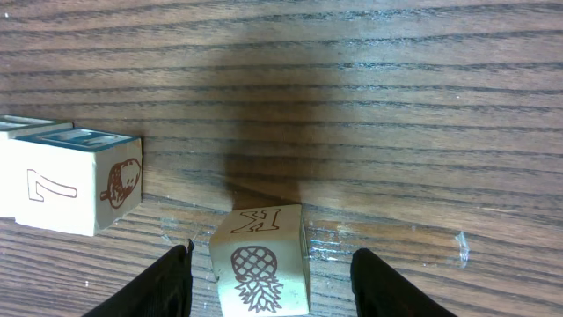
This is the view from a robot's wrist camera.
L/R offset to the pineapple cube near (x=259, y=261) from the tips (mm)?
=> Should be 6 mm to the left.
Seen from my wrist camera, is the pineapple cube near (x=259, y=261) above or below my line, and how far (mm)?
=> Go 2 mm up.
